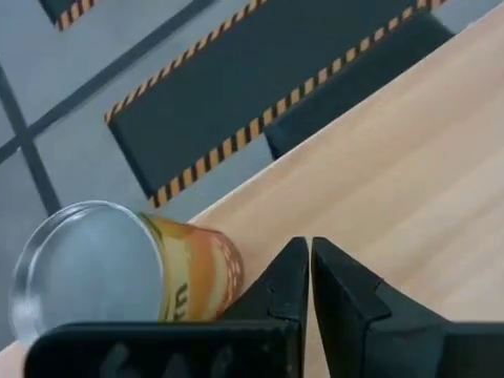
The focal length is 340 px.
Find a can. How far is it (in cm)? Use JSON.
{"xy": [118, 264], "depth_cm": 12.3}
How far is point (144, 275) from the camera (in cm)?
12.0
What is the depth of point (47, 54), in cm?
155.3
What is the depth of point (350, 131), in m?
0.22
